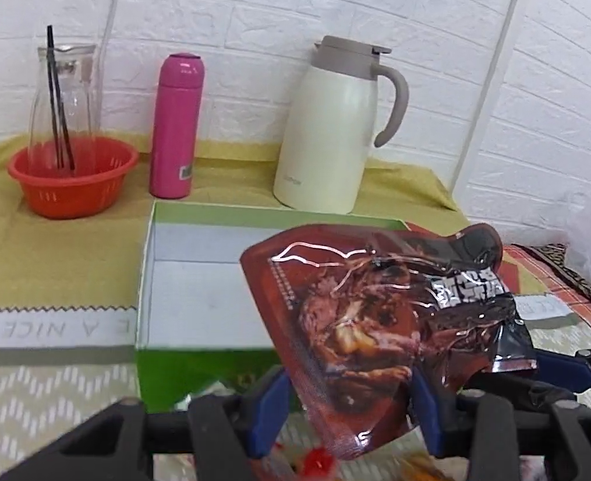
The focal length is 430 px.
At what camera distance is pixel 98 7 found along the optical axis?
1.685 feet

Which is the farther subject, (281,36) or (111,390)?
(281,36)

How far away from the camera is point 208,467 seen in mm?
69

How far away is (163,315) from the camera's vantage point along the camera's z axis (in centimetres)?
37.4

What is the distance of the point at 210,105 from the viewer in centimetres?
63.7

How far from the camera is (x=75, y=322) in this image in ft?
1.123

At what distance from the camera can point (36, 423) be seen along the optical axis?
0.805 feet

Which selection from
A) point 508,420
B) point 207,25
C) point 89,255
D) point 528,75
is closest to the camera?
point 508,420

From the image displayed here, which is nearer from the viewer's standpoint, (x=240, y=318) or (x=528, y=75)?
(x=240, y=318)

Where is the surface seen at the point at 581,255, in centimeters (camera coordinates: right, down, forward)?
(64.4, 2.6, 82.9)

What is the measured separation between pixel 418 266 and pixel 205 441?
0.394 feet

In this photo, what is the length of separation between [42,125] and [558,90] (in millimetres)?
944

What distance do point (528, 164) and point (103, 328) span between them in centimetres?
88.2

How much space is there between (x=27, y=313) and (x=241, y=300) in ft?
0.691

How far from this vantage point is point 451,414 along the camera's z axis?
96mm

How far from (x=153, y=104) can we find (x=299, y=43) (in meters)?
0.239

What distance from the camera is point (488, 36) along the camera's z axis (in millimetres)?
684

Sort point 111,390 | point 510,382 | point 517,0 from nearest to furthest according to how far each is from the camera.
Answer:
1. point 510,382
2. point 111,390
3. point 517,0

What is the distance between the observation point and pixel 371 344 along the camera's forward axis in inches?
5.86

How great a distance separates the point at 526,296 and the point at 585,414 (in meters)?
0.515

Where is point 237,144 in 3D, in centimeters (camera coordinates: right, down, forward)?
(-9.4, -15.1, 67.2)

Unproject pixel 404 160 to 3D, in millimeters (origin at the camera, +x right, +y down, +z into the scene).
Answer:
(197, -150, 774)

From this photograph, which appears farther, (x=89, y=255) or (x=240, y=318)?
(x=89, y=255)
